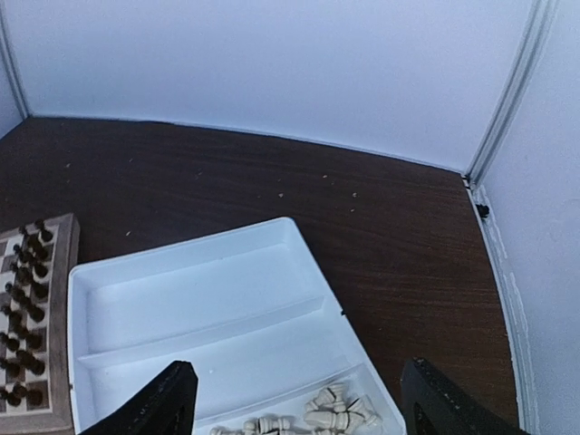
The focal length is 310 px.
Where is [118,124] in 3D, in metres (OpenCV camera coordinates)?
(-0.389, -0.200, 0.584)

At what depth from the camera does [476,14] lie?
0.370 m

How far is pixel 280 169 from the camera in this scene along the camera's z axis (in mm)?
502

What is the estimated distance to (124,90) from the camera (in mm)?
576

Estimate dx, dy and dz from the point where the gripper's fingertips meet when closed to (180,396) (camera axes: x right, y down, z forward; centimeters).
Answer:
(-3.9, 0.5, -0.9)

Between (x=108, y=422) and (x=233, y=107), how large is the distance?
0.589 meters

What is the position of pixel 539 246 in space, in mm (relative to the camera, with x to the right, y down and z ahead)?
(363, 47, 353)

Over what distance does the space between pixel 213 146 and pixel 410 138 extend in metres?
0.373

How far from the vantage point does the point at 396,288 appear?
35.3cm

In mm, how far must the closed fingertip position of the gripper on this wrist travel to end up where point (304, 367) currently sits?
208

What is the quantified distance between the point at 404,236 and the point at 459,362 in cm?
19.0

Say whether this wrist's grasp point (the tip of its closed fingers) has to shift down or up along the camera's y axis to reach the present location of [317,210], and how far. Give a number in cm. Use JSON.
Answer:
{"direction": "up", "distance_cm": 6.1}

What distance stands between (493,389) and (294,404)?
226 mm

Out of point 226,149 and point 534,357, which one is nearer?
point 534,357

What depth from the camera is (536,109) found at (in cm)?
38.2

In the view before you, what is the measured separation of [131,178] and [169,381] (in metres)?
0.459

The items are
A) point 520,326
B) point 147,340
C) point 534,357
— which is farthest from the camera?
point 520,326

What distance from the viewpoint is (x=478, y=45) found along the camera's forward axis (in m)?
0.405

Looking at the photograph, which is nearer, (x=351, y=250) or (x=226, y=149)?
(x=351, y=250)

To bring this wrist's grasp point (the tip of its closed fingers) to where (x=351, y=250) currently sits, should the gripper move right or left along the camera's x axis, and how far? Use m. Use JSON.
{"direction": "right", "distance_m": 0.072}

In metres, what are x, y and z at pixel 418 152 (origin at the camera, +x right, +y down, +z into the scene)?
(0.246, -0.124, 0.569)

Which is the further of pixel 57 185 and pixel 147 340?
pixel 57 185

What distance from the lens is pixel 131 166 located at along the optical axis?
0.480 meters

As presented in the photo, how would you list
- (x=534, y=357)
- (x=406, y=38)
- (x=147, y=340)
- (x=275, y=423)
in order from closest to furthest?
(x=275, y=423) < (x=147, y=340) < (x=534, y=357) < (x=406, y=38)

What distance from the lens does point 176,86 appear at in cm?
55.8

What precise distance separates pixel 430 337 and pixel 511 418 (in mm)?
145

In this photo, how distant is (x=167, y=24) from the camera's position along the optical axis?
0.470 meters
